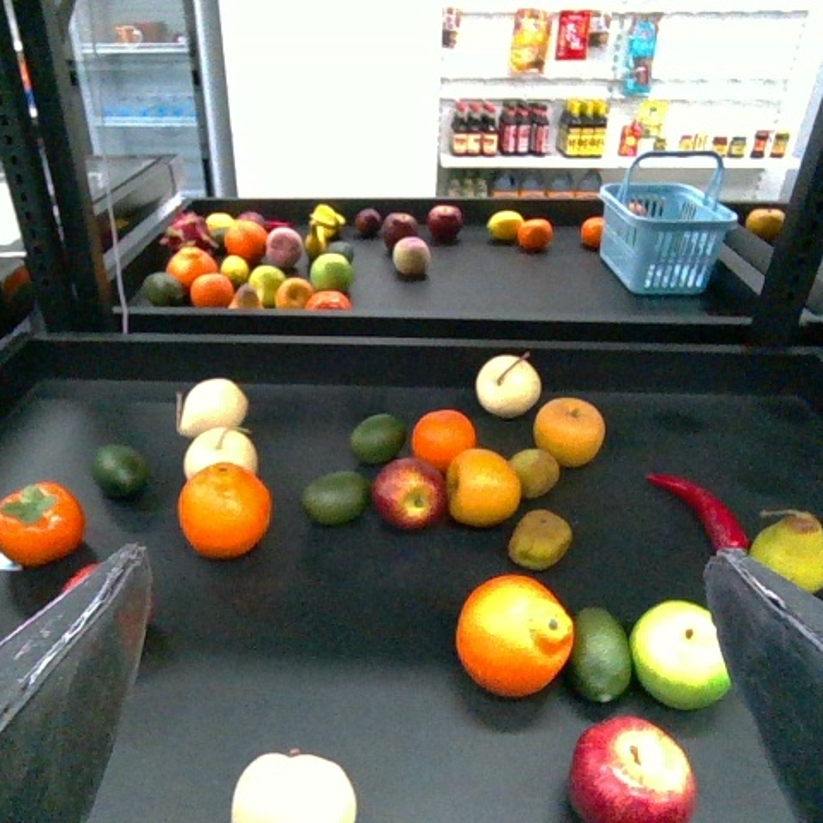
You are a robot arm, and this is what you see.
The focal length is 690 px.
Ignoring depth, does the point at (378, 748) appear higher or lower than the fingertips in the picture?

lower

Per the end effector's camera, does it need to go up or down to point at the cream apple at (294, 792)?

down

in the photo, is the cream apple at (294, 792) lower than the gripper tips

yes

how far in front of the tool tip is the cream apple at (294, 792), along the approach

7.4 inches

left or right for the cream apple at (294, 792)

left

